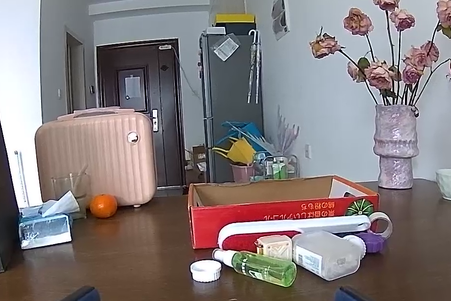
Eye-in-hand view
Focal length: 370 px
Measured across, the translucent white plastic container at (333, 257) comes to 9 cm.
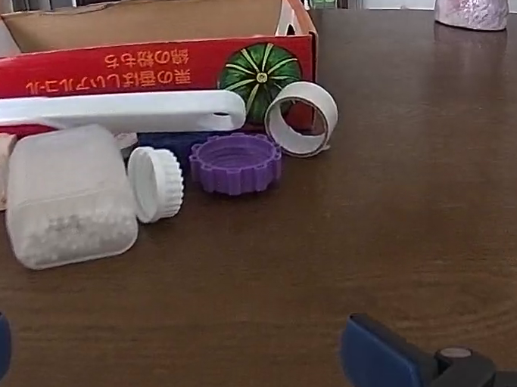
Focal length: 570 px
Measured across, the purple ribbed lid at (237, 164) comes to 5 cm.
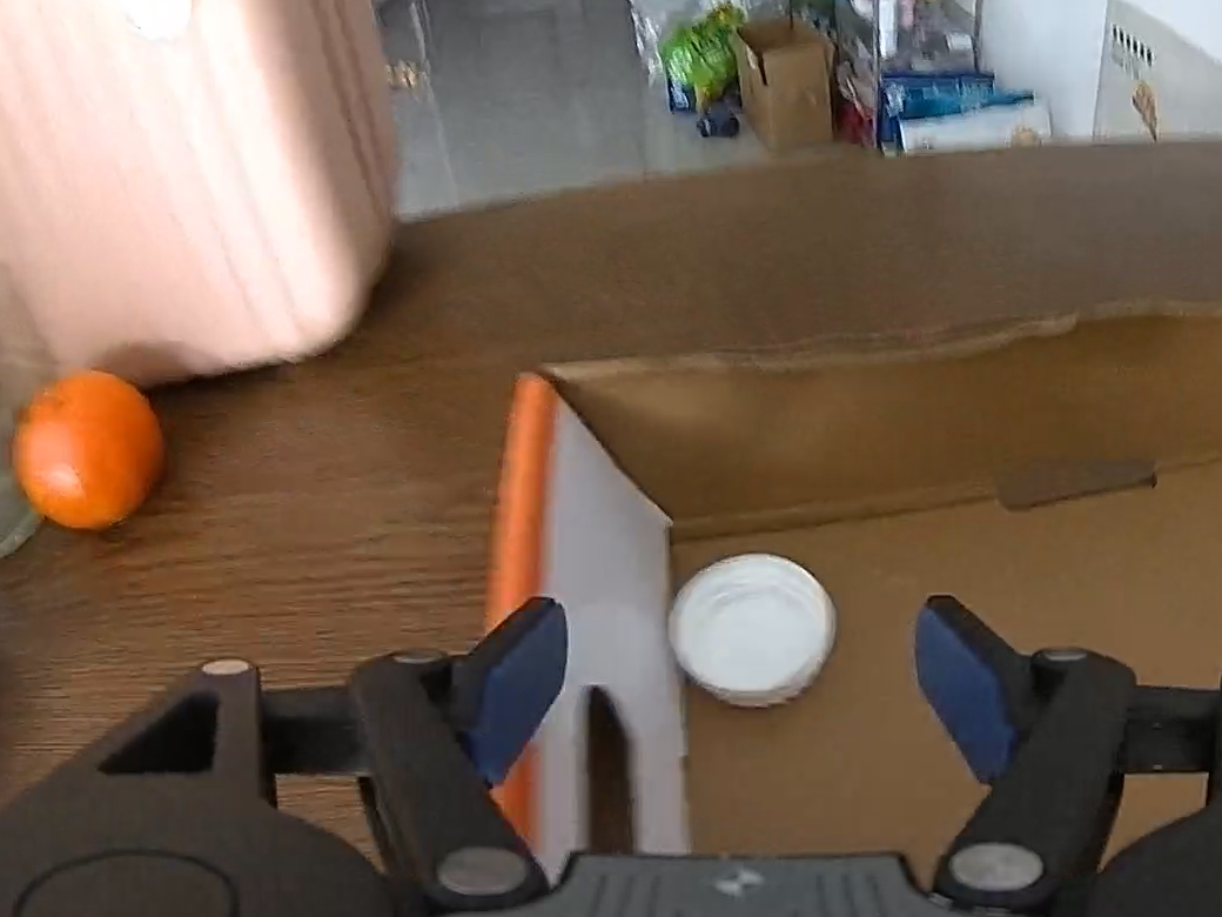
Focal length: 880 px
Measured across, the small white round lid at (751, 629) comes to 4 cm.
